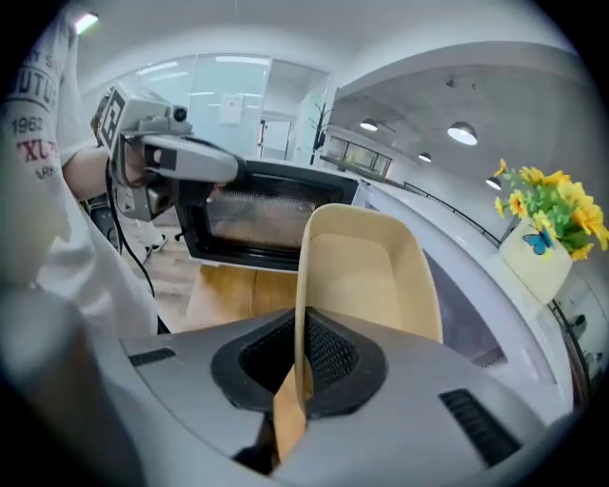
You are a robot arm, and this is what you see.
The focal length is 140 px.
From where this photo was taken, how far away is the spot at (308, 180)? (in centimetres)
21.1 centimetres
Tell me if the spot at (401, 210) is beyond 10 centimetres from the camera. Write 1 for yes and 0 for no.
1
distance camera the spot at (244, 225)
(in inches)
10.5 inches
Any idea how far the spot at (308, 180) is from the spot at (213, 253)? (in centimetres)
24.4 centimetres
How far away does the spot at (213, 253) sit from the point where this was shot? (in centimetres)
27.6 centimetres
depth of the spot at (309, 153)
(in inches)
84.4 inches
